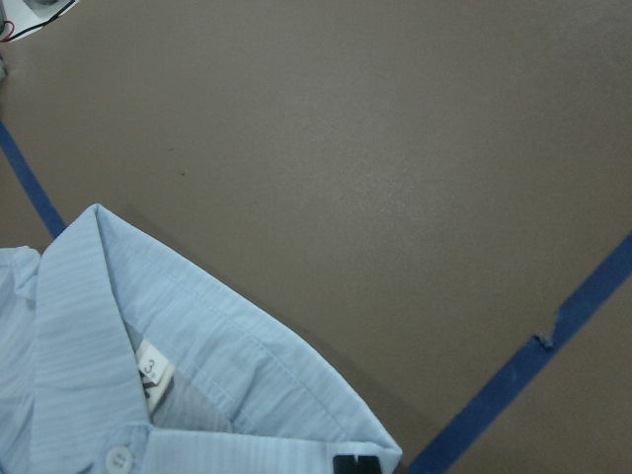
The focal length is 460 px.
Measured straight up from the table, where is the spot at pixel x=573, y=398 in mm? 0 mm
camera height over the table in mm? 187 mm
